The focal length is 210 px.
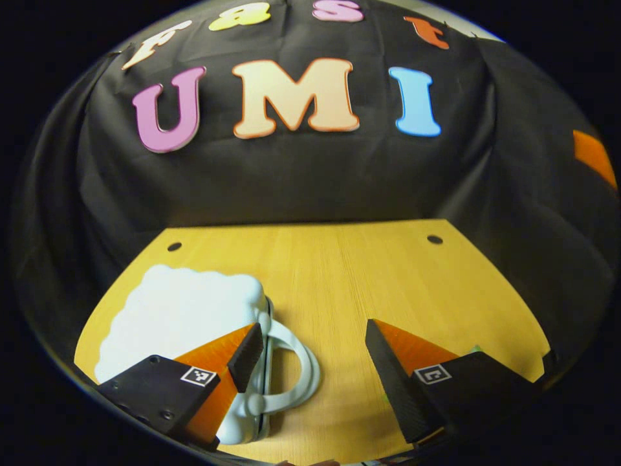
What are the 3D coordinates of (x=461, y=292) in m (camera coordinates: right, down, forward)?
(0.348, 0.153, 0.366)

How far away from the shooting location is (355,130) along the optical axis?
0.518 m

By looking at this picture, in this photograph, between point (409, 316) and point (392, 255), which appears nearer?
point (409, 316)

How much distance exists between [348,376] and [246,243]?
1.501 feet

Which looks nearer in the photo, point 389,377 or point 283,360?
point 389,377

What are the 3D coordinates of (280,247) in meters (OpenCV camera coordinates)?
(-0.081, 0.044, 0.548)

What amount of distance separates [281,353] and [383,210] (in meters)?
0.586

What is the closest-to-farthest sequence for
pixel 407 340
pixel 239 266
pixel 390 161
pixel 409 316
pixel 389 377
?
pixel 389 377 → pixel 407 340 → pixel 409 316 → pixel 239 266 → pixel 390 161

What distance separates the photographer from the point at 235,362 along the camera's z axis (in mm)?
85

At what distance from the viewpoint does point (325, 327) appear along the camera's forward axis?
1.081 feet

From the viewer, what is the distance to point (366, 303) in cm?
37.4

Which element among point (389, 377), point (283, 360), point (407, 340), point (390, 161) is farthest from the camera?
point (390, 161)

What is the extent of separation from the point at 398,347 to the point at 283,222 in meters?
0.609

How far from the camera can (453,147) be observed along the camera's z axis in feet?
1.784

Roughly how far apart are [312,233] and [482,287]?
1.670ft

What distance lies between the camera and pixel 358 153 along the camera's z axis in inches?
22.01

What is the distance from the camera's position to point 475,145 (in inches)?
20.38

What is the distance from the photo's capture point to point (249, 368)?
0.326 ft

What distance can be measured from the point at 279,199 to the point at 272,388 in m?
0.558

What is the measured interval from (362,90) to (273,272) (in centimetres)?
61.4

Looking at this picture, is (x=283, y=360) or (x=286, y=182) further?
(x=286, y=182)

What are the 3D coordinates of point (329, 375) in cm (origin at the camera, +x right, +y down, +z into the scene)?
(2.8, 24.6, 24.3)

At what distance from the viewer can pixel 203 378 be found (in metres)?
0.060
